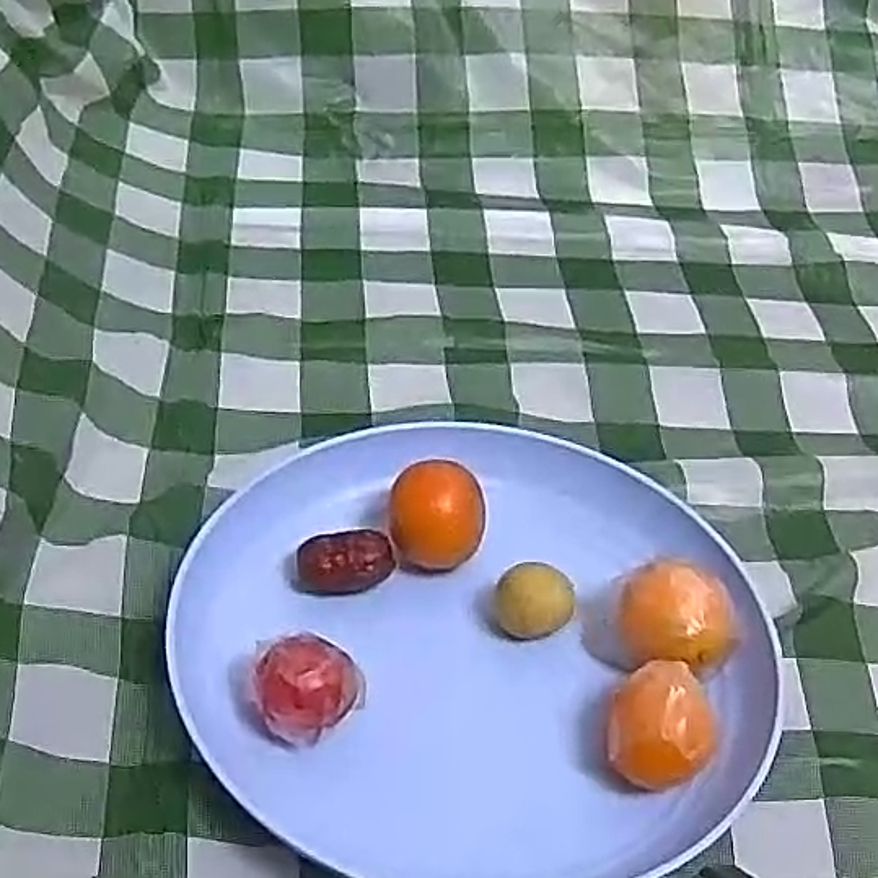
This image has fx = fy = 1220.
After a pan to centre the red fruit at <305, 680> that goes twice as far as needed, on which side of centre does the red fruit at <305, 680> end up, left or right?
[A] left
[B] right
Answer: [B]
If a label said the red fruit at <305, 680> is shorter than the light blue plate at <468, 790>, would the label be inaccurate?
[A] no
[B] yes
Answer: [A]
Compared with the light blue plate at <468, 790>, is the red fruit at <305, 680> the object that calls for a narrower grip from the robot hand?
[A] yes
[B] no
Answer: [A]
